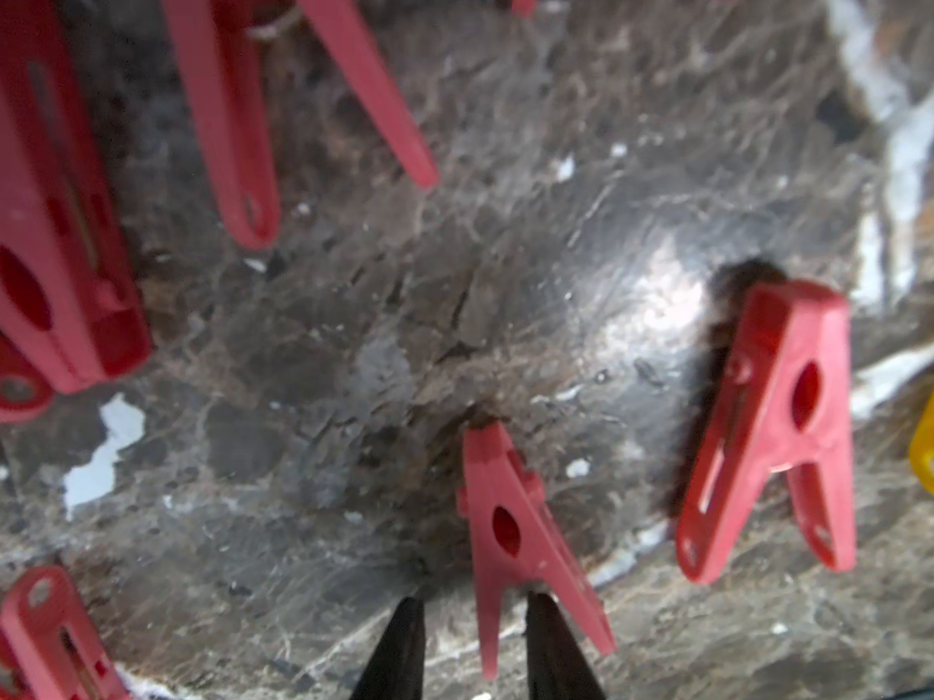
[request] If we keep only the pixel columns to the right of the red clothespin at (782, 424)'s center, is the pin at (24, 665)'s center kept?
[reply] No.
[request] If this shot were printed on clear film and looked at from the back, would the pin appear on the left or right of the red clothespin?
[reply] Right.
